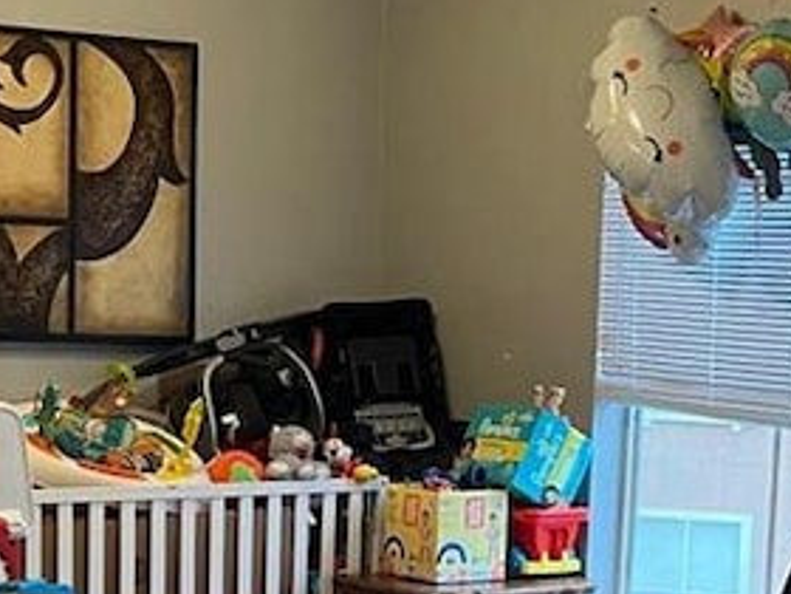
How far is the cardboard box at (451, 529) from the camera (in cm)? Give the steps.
Edge pixels: (377, 536), (508, 535)
True size ≈ 36.2 cm
Size in the image = sqrt((508 - 377)^2 + (536 - 535)^2) = 131 px
Focal length ≈ 2320 px
Depth = focal length * true size / size in the image = 2320 * 36.2 / 131 = 641.1 cm
